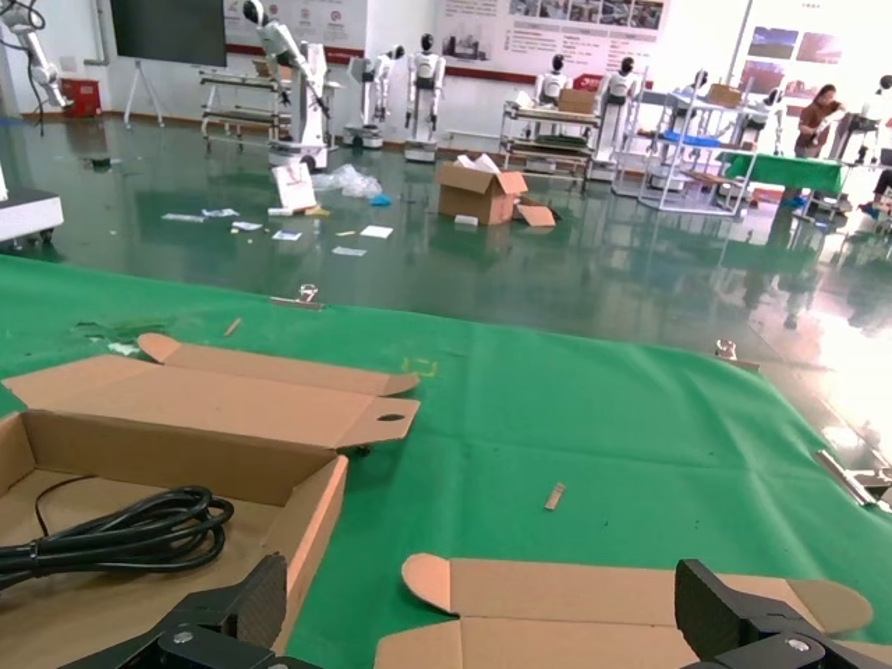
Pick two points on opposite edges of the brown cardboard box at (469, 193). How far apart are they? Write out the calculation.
Actual size ≈ 55.8 cm
Opposite edges: (441, 190), (513, 200)
Size in the image = √((513 − 441)² + (200 − 190)²) = 73 px
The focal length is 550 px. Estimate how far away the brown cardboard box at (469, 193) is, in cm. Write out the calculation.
Distance from the camera = focal length × actual size / size in the image = 550 × 55.8 / 73 = 420.4 cm
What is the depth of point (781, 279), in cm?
374.6
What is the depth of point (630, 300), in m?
3.119
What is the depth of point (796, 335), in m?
2.924
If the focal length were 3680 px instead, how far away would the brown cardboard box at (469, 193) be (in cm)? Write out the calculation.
Distance from the camera = focal length × actual size / size in the image = 3680 × 55.8 / 73 = 2812.9 cm
